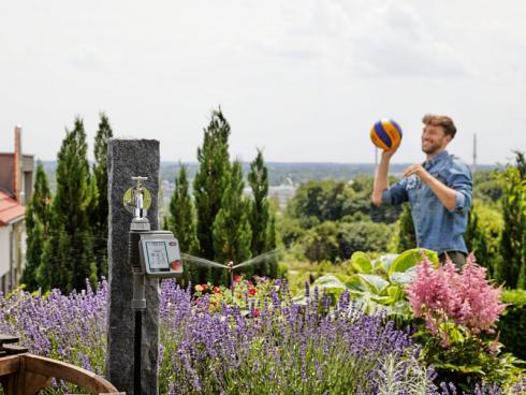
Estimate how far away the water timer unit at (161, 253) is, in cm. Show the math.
Edges: (161, 230), (161, 275)
Physical span ≈ 18.5 cm
Span in pixels = 275 - 230 = 45 px
Focal length ≈ 760 px
Depth = focal length × physical span / span in pixels = 760 × 18.5 / 45 = 312.4 cm
